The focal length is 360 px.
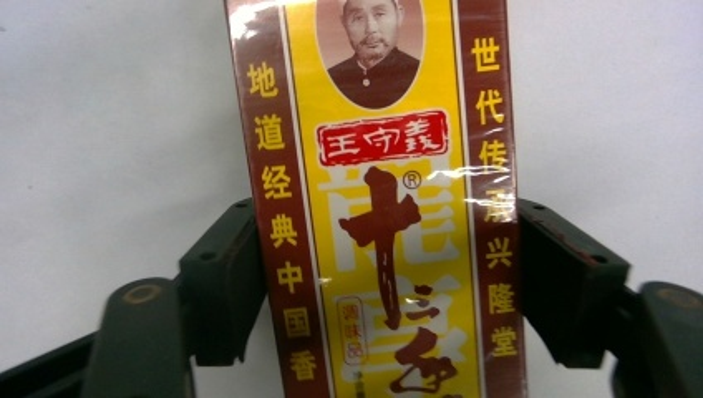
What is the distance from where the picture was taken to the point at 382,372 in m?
0.077

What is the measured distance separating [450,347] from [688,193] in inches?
3.52

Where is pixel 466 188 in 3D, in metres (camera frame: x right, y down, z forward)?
(0.025, -0.002, 0.078)

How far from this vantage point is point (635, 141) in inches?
4.15

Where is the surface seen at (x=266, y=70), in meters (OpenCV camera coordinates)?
(-0.016, -0.025, 0.068)

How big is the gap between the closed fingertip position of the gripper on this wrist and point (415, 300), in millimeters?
34

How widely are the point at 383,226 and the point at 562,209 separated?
6.6 centimetres

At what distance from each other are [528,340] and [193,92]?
0.416ft

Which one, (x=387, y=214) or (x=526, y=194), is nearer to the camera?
(x=387, y=214)

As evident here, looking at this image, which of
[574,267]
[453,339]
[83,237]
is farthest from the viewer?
[83,237]

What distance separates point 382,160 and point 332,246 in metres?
0.020

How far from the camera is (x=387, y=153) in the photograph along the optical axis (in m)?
0.071

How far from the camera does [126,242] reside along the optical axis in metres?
0.107

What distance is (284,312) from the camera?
0.245 feet

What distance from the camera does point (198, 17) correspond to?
0.099 m

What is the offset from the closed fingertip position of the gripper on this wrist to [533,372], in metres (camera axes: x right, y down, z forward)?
(0.049, 0.048, 0.002)

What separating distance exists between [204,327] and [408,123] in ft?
0.180

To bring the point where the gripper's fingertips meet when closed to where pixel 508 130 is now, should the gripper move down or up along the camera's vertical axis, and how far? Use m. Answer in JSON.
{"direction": "up", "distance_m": 0.022}

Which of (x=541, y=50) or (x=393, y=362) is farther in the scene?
(x=541, y=50)

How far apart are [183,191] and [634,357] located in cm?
11.0

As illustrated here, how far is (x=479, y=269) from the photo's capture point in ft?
0.250

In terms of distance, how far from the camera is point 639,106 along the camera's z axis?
0.104m

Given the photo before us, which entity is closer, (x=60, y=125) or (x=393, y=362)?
(x=393, y=362)

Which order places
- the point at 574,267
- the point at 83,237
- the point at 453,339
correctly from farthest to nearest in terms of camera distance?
the point at 83,237 → the point at 453,339 → the point at 574,267

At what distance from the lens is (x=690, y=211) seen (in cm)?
10.9

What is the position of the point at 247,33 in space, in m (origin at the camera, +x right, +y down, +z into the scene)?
(-0.020, -0.031, 0.067)

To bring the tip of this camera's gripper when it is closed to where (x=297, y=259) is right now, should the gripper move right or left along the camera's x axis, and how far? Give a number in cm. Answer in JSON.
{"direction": "left", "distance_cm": 2.1}
